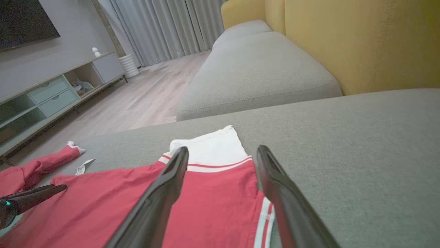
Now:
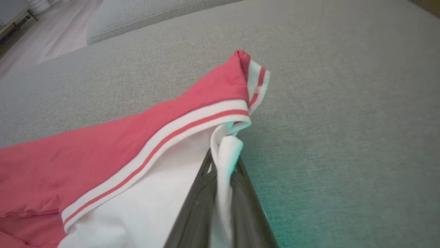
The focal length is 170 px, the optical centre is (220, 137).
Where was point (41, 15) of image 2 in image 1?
[131, 79]
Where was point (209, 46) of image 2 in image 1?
[319, 149]
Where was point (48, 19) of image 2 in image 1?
[136, 82]
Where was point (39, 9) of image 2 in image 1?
[130, 74]
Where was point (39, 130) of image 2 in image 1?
hidden
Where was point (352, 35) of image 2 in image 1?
out of view
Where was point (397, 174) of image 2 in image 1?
out of view
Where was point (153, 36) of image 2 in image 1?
[254, 127]
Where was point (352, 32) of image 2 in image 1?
out of view
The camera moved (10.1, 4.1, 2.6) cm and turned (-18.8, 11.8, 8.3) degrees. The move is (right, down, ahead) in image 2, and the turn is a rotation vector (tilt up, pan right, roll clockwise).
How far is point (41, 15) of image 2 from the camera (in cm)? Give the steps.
Same point in image 1: (131, 79)
Lens distortion: too large to triangulate
Estimated depth ≈ 217.3 cm
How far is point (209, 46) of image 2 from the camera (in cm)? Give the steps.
Same point in image 1: (319, 149)
Lens distortion: small
Without the rotation = (319, 149) rotated by (18.8, -11.8, -8.3) degrees = (276, 82)
Shift in x = 276 - 209 = 67 px
Pixels from centre = 276 - 220 = 56 px
Depth = (focal length * move right - pixels from centre * move ahead) / shift = (170 * 10.1 - 56 * 2.6) / 67 = (1717 - 145.6) / 67 = 1571.4 / 67 = 23.5 cm
